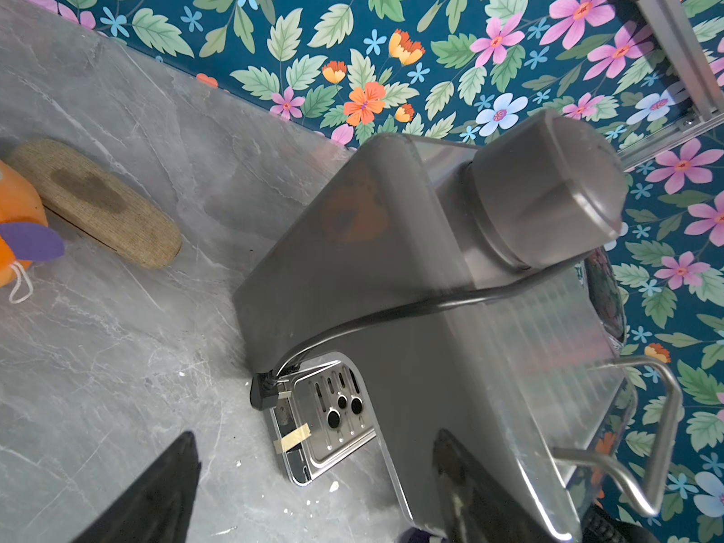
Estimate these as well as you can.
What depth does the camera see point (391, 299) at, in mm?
around 166 mm
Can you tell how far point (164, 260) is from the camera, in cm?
around 29.1 cm
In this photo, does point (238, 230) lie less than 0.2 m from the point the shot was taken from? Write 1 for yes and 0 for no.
0
